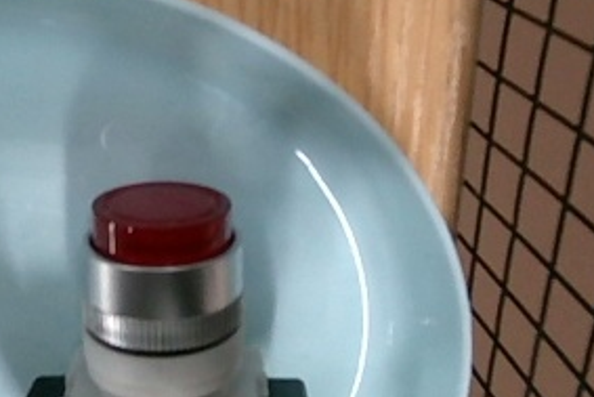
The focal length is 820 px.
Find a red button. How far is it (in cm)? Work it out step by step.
Pixel: (150, 221)
Opposite edges: (93, 223), (229, 223)
Span in pixels = 229 − 93 = 136 px
Real span ≈ 2.2 cm
Distance from the camera = focal length × real span / span in pixels = 820 × 2.2 / 136 = 13.3 cm
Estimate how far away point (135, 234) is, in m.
0.126
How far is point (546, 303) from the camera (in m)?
0.398
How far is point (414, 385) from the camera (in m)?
0.165
